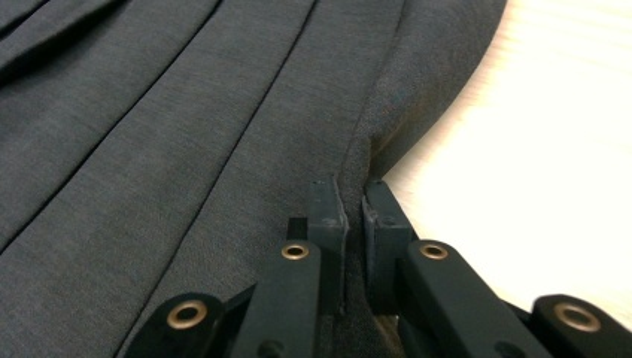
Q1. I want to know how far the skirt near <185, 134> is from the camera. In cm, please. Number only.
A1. 14.4

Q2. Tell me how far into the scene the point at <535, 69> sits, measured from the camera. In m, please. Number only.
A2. 0.144

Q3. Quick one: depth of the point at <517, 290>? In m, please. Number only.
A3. 0.106

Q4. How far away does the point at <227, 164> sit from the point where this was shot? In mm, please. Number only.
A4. 129

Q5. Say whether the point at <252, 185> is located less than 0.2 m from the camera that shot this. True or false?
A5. True.

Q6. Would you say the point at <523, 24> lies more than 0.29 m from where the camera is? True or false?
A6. False.

